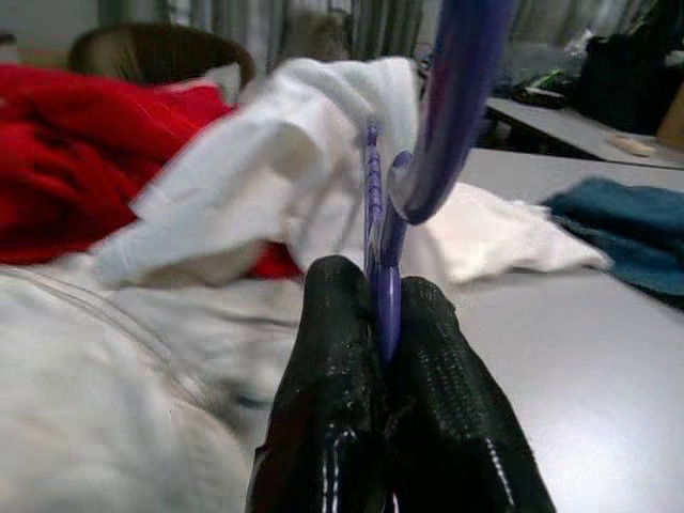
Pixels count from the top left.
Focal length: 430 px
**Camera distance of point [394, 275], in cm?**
8.1 centimetres.

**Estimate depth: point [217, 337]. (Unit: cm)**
22.3 centimetres.

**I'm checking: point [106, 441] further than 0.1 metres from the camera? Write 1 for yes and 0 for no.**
1

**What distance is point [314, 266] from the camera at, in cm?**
8.9 centimetres.

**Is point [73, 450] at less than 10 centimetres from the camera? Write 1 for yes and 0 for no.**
0

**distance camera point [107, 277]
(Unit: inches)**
8.5 inches.

